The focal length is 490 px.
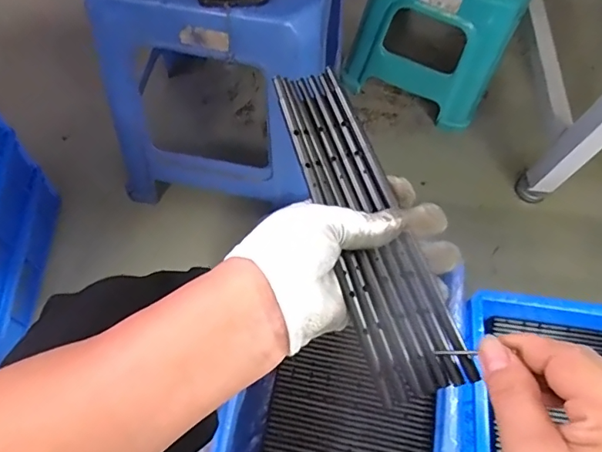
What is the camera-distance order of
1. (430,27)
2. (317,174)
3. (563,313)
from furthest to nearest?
(430,27) → (563,313) → (317,174)

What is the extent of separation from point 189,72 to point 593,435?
3.084ft

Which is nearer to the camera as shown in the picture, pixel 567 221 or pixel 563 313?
pixel 563 313

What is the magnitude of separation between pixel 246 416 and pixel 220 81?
25.82 inches

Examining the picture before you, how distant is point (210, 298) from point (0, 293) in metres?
0.577

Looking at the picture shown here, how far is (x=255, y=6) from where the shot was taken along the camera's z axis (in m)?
0.521

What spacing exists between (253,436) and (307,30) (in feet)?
1.872

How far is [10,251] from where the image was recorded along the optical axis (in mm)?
702

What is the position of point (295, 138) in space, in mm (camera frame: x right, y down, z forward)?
(-4, -59, 330)

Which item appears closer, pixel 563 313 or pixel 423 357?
pixel 423 357

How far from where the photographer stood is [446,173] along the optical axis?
96.6 centimetres

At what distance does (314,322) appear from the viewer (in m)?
0.276

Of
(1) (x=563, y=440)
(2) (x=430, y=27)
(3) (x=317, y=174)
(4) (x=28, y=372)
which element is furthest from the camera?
(2) (x=430, y=27)

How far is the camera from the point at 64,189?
91.8cm

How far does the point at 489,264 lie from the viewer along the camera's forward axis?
0.871 m

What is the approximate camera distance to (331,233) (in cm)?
28.6

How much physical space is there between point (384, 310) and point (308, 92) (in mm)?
161

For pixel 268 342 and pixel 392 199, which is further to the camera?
pixel 392 199

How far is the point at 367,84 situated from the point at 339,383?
62.5 cm

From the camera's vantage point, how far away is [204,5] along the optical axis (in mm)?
510

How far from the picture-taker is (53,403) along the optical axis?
25.4 cm

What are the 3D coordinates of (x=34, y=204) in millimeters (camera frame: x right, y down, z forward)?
(-432, -34, 763)

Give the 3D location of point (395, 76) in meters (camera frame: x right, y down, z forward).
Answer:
(0.175, -0.279, 0.938)
